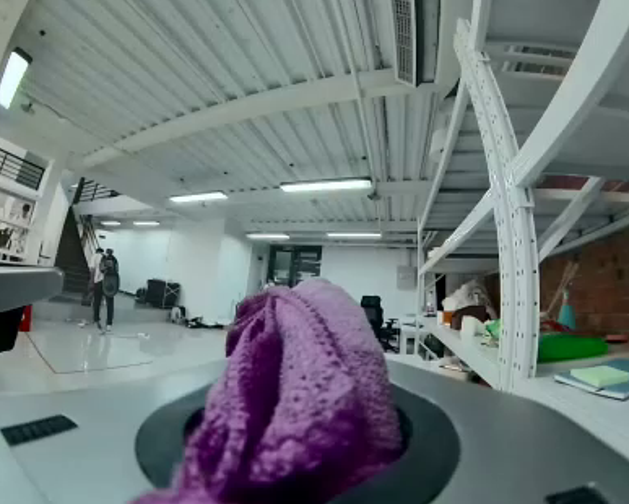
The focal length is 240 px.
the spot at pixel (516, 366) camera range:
392 millimeters
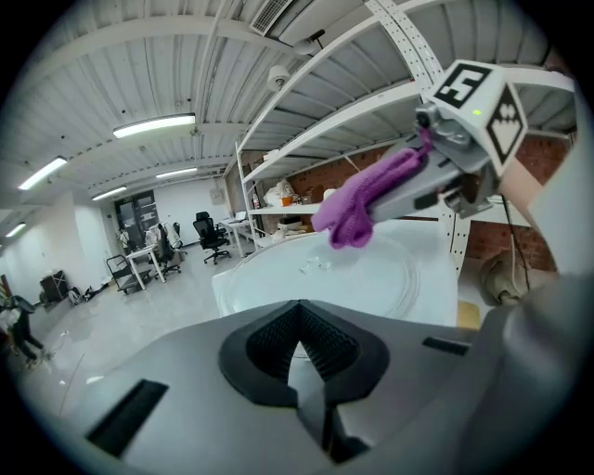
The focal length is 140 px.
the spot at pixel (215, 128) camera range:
2172 millimeters
